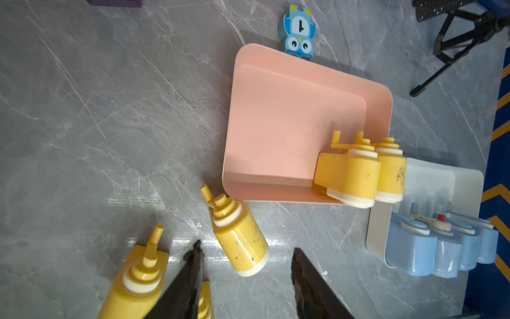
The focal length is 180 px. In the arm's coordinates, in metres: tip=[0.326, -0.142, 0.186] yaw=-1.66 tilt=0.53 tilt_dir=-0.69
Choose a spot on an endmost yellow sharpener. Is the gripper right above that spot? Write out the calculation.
Endmost yellow sharpener: at (236, 229)
Where the gripper would land: (219, 203)
Gap right in the image ≈ 0.014 m
Gap up in the image ≈ -0.023 m
Image right, in the arm's axes = (cos(yaw), sin(yaw)) = (cos(-1.66), sin(-1.66)) = (-0.089, -0.996)
Image up, in the arm's axes = (-sin(yaw), cos(yaw)) = (0.996, -0.089)
Move = gap right × image right + gap up × image up = 0.014 × (-0.089, -0.996) + (-0.023) × (0.996, -0.089) = (-0.024, -0.012) m
New position = tip + move = (0.326, -0.142) + (-0.024, -0.012) = (0.302, -0.154) m
Distance to move = √((-0.024)² + (-0.012)²) = 0.027 m
Lined up (within 0.02 m)? 0.027 ≥ 0.02, so no
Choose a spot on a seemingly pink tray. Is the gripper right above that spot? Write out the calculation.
Seemingly pink tray: at (294, 100)
Where the gripper would land: (219, 203)
Gap right in the image ≈ 0.131 m
Gap up in the image ≈ 0.128 m
Image right, in the arm's axes = (cos(yaw), sin(yaw)) = (cos(-1.66), sin(-1.66)) = (-0.089, -0.996)
Image up, in the arm's axes = (-sin(yaw), cos(yaw)) = (0.996, -0.089)
Move = gap right × image right + gap up × image up = 0.131 × (-0.089, -0.996) + 0.128 × (0.996, -0.089) = (0.116, -0.142) m
New position = tip + move = (0.326, -0.142) + (0.116, -0.142) = (0.442, -0.284) m
Distance to move = √(0.116² + (-0.142)²) = 0.183 m
Lined up (within 0.02 m)? 0.183 ≥ 0.02, so no
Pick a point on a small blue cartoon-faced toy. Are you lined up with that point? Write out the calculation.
Small blue cartoon-faced toy: at (296, 28)
Where the gripper would land: (219, 203)
Gap right in the image ≈ 0.121 m
Gap up in the image ≈ 0.222 m
Image right, in the arm's axes = (cos(yaw), sin(yaw)) = (cos(-1.66), sin(-1.66)) = (-0.089, -0.996)
Image up, in the arm's axes = (-sin(yaw), cos(yaw)) = (0.996, -0.089)
Move = gap right × image right + gap up × image up = 0.121 × (-0.089, -0.996) + 0.222 × (0.996, -0.089) = (0.210, -0.140) m
New position = tip + move = (0.326, -0.142) + (0.210, -0.140) = (0.536, -0.282) m
Distance to move = √(0.210² + (-0.140)²) = 0.252 m
Lined up (within 0.02 m)? 0.252 ≥ 0.02, so no
